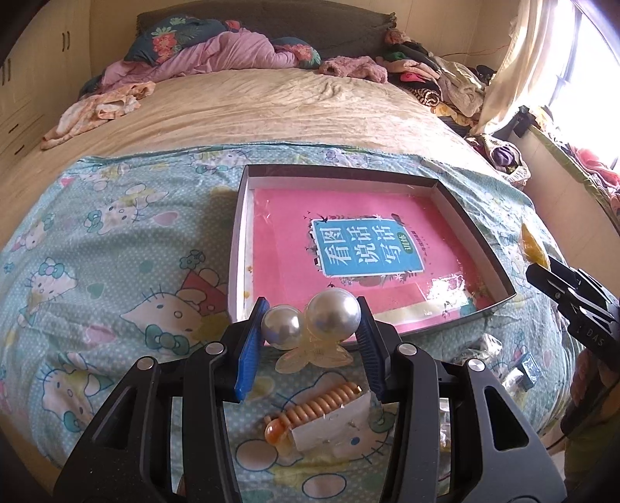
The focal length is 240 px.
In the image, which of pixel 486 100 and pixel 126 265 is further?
pixel 486 100

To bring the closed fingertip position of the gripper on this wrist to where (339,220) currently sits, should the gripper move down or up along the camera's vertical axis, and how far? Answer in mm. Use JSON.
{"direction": "up", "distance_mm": 67}

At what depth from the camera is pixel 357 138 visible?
483mm

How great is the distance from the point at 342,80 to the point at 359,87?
143mm

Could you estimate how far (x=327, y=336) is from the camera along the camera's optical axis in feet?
0.316

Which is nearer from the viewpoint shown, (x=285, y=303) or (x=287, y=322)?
(x=287, y=322)

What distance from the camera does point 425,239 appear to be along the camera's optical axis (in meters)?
0.287

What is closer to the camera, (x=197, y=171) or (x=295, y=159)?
(x=197, y=171)

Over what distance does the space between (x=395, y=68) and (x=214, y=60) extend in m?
1.193

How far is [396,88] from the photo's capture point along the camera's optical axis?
1.140 m

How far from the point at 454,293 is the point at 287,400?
211mm

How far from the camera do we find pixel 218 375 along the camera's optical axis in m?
0.063

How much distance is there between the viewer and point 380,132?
0.546m

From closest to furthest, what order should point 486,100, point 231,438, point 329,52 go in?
point 231,438, point 486,100, point 329,52

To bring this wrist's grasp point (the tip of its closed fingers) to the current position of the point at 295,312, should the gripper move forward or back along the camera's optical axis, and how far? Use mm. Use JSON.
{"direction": "back", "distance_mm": 30}

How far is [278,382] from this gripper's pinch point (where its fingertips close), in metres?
0.080

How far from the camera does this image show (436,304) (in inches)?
8.80

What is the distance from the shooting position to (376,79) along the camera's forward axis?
1123 mm

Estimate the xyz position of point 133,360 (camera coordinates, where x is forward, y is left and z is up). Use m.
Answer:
(0.134, 0.139, -0.090)

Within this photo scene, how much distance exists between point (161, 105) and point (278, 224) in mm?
689

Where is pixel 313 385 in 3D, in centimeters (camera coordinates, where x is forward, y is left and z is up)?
(16.4, -0.3, -10.9)

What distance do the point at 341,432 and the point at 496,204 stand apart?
1.784 ft

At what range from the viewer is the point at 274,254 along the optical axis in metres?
0.242

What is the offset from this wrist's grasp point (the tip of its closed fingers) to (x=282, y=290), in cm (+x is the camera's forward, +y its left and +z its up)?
(8.4, 2.5, -0.5)

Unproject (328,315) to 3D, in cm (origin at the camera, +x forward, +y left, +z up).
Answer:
(9.8, -0.8, -2.9)

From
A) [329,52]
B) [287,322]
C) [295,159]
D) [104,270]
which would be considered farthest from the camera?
[329,52]

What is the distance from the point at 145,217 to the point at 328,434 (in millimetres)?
300
